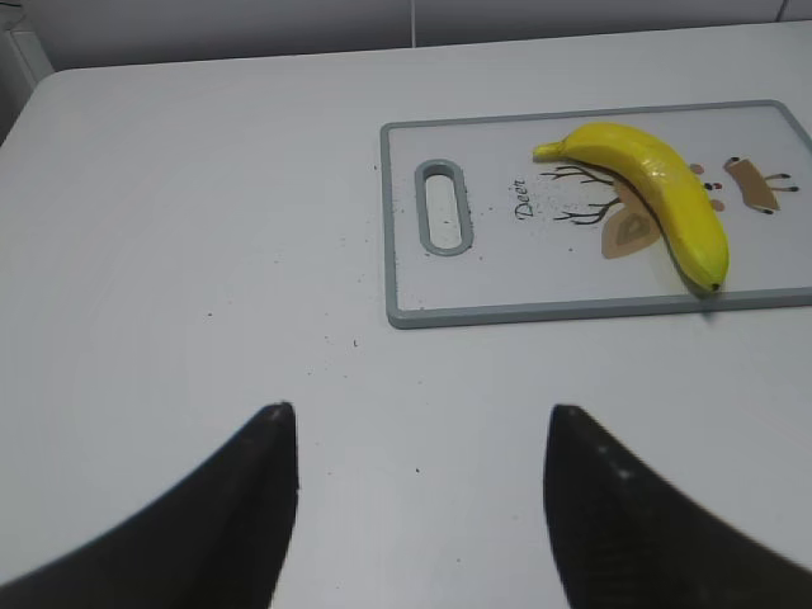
Question: Swiping the banana away from the gripper: left or right, from the camera's view? Format: JSON
Answer: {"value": "right"}

Question: Hand placement for shoving the banana toward the gripper: left or right side of it, from the camera's view? Format: JSON
Answer: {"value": "right"}

